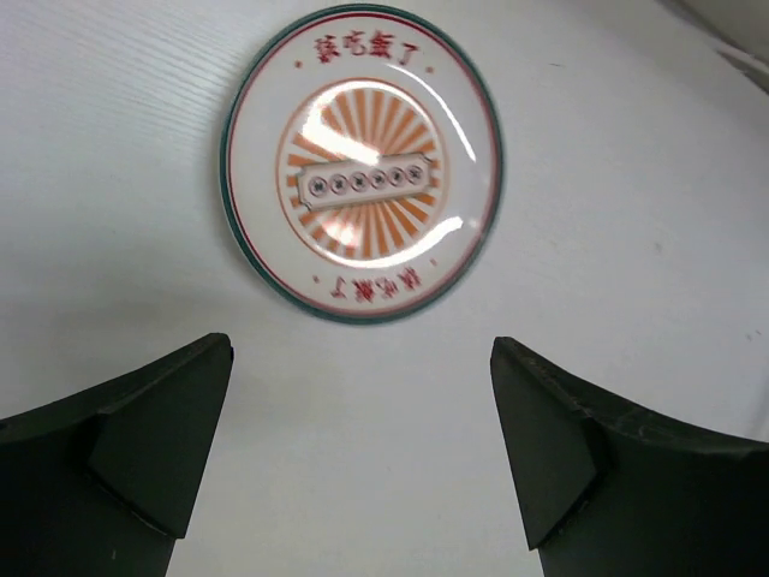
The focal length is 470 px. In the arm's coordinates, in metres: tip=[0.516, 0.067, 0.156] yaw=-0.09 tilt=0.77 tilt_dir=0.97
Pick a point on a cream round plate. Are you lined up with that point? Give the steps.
Cream round plate: pixel (362, 143)
Spot straight below the gripper: (265, 271)
Offset right in the image: about 0.064 m
Offset up in the image: about 0.073 m
Image right, in the arm's axes = (cos(yaw), sin(yaw)) = (cos(-0.09), sin(-0.09)) = (0.996, -0.090)
Image up, in the arm's axes = (-sin(yaw), cos(yaw)) = (0.090, 0.996)
Move = offset right * image right + offset up * image up = 0.064 * (0.996, -0.090) + 0.073 * (0.090, 0.996) = (0.070, 0.067) m
New position = tip + move = (0.516, 0.067) + (0.070, 0.067) = (0.586, 0.134) m
Length of the move = sqrt(0.070^2 + 0.067^2) = 0.097 m
Lined up (within 0.02 m)? 0.097 >= 0.02, so no
